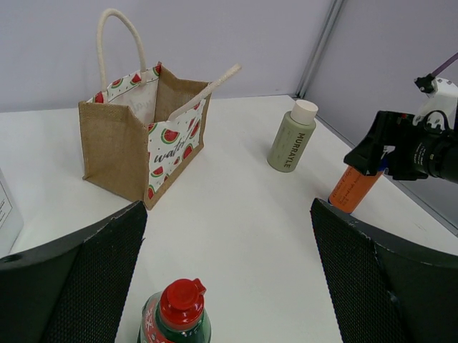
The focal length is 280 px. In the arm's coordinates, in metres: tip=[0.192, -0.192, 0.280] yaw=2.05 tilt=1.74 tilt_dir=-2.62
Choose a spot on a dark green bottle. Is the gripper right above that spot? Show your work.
Dark green bottle: at (179, 314)
Spot straight below the gripper: below the picture
Error right in the picture ≈ -0.015 m
Error up in the picture ≈ -0.024 m (as if seen from straight overhead; perspective puts the point's pixel above the landing spot)
Picture right, in the arm's axes = (cos(yaw), sin(yaw)) = (cos(2.05), sin(2.05)) = (-0.461, 0.887)
Picture up, in the arm's axes = (-sin(yaw), cos(yaw)) = (-0.887, -0.461)
Move = error right × picture right + error up × picture up = -0.015 × (-0.461, 0.887) + (-0.024) × (-0.887, -0.461) = (0.028, -0.002) m
Target = tip + move = (0.192, -0.192) + (0.028, -0.002) = (0.220, -0.194) m
Distance to move = √(0.028² + (-0.002)²) = 0.028 m
Lined up (within 0.02 m)? 0.028 ≥ 0.02, so no
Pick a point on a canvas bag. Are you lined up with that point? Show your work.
Canvas bag: at (115, 150)
Spot straight below the gripper: below the picture
Error right in the picture ≈ -0.145 m
Error up in the picture ≈ 0.251 m
Picture right, in the arm's axes = (cos(yaw), sin(yaw)) = (cos(2.05), sin(2.05)) = (-0.461, 0.887)
Picture up, in the arm's axes = (-sin(yaw), cos(yaw)) = (-0.887, -0.461)
Move = error right × picture right + error up × picture up = -0.145 × (-0.461, 0.887) + 0.251 × (-0.887, -0.461) = (-0.156, -0.244) m
Target = tip + move = (0.192, -0.192) + (-0.156, -0.244) = (0.036, -0.436) m
Distance to move = √((-0.156)² + (-0.244)²) = 0.290 m
Lined up (within 0.02 m)? 0.290 ≥ 0.02, so no
